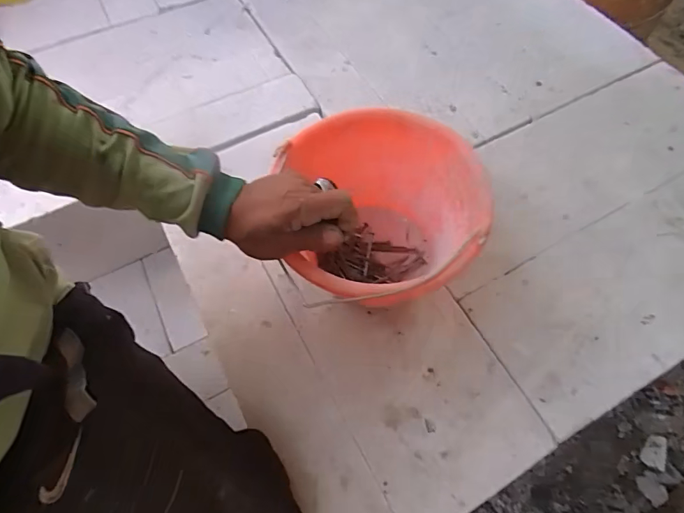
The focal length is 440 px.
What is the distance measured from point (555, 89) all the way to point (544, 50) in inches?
4.10

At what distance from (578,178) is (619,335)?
0.246 m

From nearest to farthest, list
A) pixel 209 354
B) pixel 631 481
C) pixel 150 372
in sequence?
pixel 150 372, pixel 209 354, pixel 631 481

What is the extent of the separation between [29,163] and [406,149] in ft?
1.222

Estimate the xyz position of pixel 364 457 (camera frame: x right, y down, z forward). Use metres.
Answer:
(0.025, 0.225, 0.496)

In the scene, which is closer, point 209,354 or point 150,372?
point 150,372

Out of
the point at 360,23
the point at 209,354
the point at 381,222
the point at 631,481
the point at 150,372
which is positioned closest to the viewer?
the point at 150,372

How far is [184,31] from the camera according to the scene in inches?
32.51

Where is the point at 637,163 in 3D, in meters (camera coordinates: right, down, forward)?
(0.463, -0.146, 0.663)

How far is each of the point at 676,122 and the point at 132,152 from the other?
0.825 m

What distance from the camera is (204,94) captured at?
75.8 cm

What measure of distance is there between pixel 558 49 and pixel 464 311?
0.572 m

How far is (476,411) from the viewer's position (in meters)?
0.512

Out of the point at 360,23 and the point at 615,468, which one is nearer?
the point at 360,23

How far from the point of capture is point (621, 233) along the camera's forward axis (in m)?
0.608

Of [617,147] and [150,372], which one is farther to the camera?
[617,147]

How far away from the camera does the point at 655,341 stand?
1.756ft

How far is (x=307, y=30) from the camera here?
0.831 metres

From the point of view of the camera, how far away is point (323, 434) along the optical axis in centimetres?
50.9

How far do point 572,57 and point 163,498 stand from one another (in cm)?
91.1

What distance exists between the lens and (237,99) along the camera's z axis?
29.47 inches

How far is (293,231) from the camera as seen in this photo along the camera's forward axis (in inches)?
15.61

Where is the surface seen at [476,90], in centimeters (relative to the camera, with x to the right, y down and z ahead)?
(23.5, -28.8, 74.1)
